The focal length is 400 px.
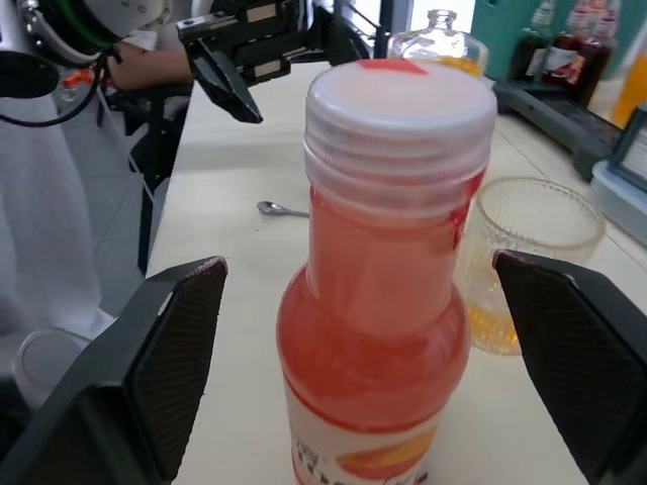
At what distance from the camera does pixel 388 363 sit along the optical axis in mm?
99

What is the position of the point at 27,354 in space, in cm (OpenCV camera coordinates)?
(-26.6, 10.4, 35.1)

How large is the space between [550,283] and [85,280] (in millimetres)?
1047

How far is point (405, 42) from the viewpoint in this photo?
389mm

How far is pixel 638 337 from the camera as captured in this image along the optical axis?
0.061 metres

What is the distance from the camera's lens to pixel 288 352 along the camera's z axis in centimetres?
10.8

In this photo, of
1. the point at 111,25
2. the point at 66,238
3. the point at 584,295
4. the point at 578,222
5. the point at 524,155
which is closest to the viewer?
the point at 584,295

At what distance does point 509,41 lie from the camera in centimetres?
56.8

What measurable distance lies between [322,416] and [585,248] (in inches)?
6.16

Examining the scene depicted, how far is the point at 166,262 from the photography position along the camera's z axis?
0.976 feet

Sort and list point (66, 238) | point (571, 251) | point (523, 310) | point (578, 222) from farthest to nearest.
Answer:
point (66, 238)
point (578, 222)
point (571, 251)
point (523, 310)

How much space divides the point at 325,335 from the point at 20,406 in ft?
1.195

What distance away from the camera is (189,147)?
43.5cm

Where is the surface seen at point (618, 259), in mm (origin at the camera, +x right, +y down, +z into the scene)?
(242, 17, 319)

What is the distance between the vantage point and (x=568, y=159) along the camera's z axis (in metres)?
0.435

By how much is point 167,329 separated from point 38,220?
91.9cm

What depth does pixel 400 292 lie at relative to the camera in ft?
0.282

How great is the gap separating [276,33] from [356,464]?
0.246m

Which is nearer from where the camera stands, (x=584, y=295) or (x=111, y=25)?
(x=584, y=295)

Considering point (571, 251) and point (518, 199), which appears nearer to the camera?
point (571, 251)

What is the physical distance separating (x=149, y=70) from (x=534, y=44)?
78.3cm

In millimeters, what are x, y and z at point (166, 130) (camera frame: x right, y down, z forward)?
(-401, -275, 1005)

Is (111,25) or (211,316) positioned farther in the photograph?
(111,25)
